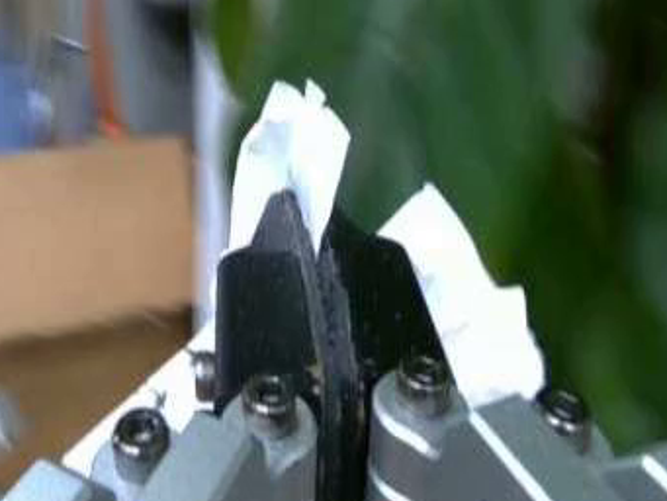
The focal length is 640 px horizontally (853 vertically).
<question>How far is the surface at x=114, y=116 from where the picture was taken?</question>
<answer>106.8 cm</answer>
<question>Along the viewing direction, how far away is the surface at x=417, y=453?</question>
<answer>8.9 cm</answer>
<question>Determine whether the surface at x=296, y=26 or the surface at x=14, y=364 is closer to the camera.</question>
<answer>the surface at x=296, y=26</answer>
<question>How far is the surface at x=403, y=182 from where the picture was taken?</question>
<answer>29.6 cm</answer>
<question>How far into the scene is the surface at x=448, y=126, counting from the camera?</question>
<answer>29.2 cm</answer>
